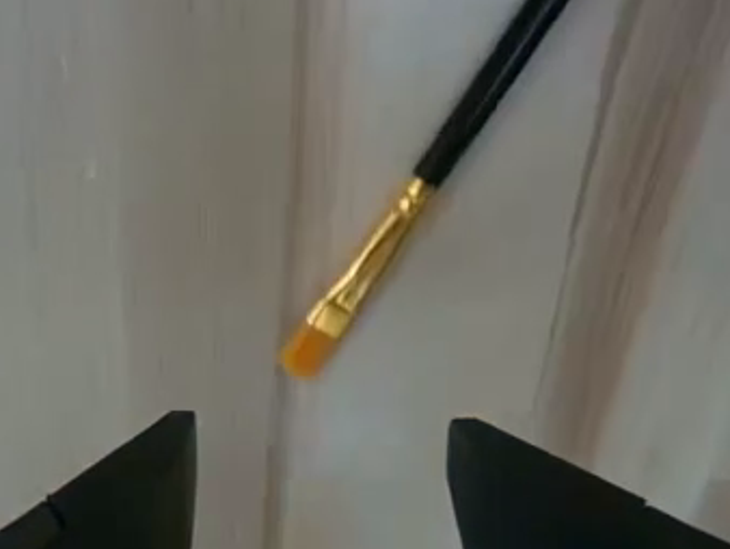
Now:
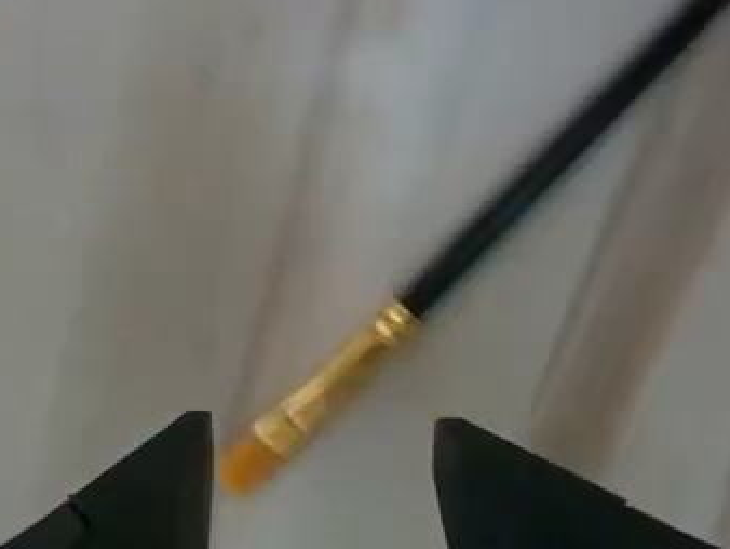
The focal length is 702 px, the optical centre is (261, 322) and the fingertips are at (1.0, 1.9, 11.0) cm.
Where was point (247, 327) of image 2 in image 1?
[280, 229]
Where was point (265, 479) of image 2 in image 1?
[328, 357]
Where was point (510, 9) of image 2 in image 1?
out of view
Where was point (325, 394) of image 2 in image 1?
[364, 276]
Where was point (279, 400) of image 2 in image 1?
[325, 291]
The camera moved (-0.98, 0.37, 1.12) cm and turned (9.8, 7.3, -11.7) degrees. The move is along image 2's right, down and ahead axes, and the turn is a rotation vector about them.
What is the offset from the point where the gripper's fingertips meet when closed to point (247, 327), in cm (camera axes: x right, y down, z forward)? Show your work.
Same point in image 1: (280, 229)
Lens distortion: small
Without the rotation = (280, 229) rotated by (-9.8, -7.3, 11.7) degrees = (197, 345)
Disparity in x = 197 − 247 = -50 px
Pixels from centre = 197 − 261 = -64 px
Depth = (focal length × move right − pixels from centre × move ahead) ÷ disparity = (702 × (-0.98) − (-64) × 1.12) ÷ (-50) = (-687.96 − (-71.68)) ÷ (-50) = -616.28 ÷ (-50) = 12.3 cm
Right of the camera = (x − centre x) × depth ÷ focal length = (247 − 261) × 12.3 ÷ 702 = -0.2 cm
Down from the camera = (y − centre y) × depth ÷ focal length = (327 − 322) × 12.3 ÷ 702 = 0.1 cm
From the fingertips = (right, down, depth) − fingertips = (-0.2, 0.1, 12.3) − (1.0, 1.9, 11.0) = (-1.2, -1.8, 1.3) cm
Is that point where the fingertips would close? no
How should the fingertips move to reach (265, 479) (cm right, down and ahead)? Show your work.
Same point in image 1: (328, 357)
Lens distortion: small
Without the rotation = (328, 357) rotated by (-9.8, -7.3, 11.7) degrees = (218, 483)
Disparity in x = 218 − 265 = -47 px
Pixels from centre = 218 − 261 = -43 px
Depth = (focal length × move right − pixels from centre × move ahead) ÷ disparity = (702 × (-0.98) − (-43) × 1.12) ÷ (-47) = (-687.96 − (-48.16)) ÷ (-47) = -639.8 ÷ (-47) = 13.6 cm
Right of the camera = (x − centre x) × depth ÷ focal length = (265 − 261) × 13.6 ÷ 702 = 0.1 cm
Down from the camera = (y − centre y) × depth ÷ focal length = (479 − 322) × 13.6 ÷ 702 = 3.0 cm
From the fingertips = (right, down, depth) − fingertips = (0.1, 3.0, 13.6) − (1.0, 1.9, 11.0) = (-0.9, 1.1, 2.6) cm
Is that point where the fingertips would close? no
